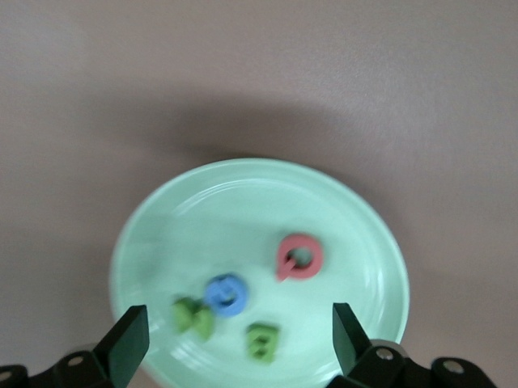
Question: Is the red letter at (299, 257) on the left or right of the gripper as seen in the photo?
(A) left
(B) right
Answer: B

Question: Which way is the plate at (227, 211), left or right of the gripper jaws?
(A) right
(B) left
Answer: B

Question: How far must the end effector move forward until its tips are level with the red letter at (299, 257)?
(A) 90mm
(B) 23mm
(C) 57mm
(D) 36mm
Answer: C

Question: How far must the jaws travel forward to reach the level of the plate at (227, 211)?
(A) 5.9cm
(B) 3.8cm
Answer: A

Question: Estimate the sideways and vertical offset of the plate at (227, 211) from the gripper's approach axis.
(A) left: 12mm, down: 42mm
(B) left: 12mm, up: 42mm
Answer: B

